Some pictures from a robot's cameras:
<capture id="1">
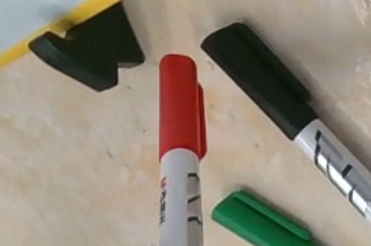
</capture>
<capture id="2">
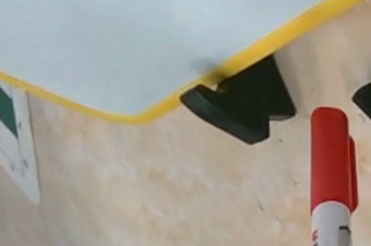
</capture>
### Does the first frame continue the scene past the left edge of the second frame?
No.

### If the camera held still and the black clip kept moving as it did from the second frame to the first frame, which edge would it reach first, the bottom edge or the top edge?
The top edge.

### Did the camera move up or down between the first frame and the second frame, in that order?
Up.

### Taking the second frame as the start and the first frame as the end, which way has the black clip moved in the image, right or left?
Left.

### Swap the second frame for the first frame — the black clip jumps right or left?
Left.

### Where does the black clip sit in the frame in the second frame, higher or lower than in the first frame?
Lower.

